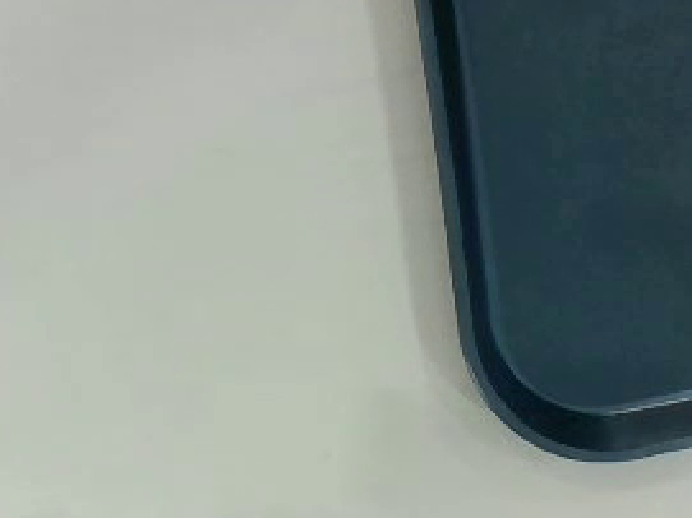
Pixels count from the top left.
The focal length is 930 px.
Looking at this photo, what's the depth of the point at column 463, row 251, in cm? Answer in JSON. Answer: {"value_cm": 30}
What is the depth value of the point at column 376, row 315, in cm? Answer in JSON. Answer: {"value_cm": 31}
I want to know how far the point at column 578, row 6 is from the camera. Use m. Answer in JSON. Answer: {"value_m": 0.30}
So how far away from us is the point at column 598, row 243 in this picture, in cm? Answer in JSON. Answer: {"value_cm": 31}
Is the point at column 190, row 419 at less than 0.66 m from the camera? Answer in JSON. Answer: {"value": true}
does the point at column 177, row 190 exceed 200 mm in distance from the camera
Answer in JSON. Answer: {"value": true}
